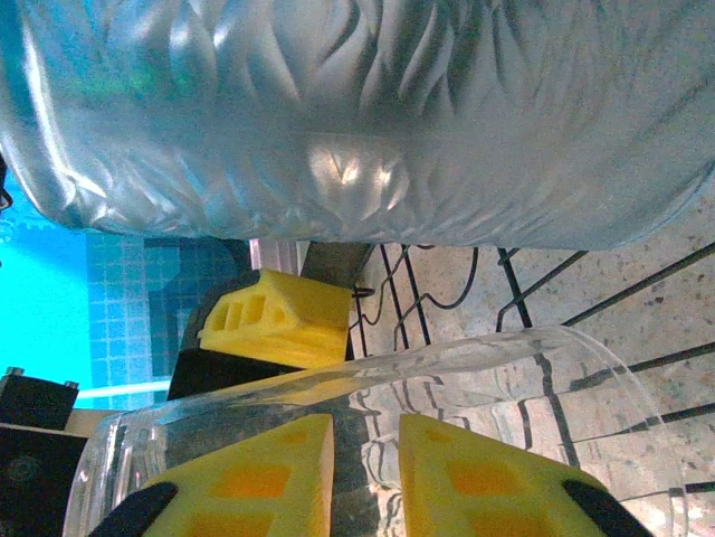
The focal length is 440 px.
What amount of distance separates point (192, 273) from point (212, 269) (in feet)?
0.136

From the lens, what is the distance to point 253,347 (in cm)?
14.4

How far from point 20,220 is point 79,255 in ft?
0.396

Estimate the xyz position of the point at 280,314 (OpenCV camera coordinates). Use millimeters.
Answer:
(-23, 13, 132)

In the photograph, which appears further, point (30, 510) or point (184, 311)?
point (184, 311)

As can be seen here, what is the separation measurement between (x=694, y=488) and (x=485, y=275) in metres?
0.126

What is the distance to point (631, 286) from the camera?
14.8cm

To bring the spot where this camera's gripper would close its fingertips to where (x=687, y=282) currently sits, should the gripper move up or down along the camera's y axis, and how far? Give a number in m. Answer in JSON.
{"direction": "up", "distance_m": 0.032}

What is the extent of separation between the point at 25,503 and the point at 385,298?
287mm

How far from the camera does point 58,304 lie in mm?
844

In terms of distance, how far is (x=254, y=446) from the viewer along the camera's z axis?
0.244 feet

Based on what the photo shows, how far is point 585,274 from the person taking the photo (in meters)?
0.168

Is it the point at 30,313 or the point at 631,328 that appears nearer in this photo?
the point at 631,328

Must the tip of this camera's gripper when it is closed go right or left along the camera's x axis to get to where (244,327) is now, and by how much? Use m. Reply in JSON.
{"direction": "left", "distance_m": 0.039}

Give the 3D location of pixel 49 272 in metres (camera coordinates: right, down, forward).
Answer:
(-0.602, -0.001, 0.842)

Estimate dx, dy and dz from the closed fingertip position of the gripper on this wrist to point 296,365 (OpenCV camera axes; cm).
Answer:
(-2.3, -0.2, 6.0)

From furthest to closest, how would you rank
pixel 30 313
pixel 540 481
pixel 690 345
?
pixel 30 313 → pixel 690 345 → pixel 540 481

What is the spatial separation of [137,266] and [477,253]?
827 mm

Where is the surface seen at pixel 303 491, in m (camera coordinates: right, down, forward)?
(-0.008, 0.031, 0.061)

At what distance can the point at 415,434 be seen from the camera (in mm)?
78

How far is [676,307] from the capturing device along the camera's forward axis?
0.438 ft

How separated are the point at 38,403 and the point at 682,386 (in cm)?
20.6

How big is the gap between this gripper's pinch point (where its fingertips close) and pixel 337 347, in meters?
0.041

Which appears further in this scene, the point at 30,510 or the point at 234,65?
the point at 30,510

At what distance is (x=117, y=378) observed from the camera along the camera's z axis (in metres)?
0.868

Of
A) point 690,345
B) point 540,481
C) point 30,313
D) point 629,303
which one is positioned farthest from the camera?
point 30,313

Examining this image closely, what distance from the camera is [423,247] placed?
305 mm
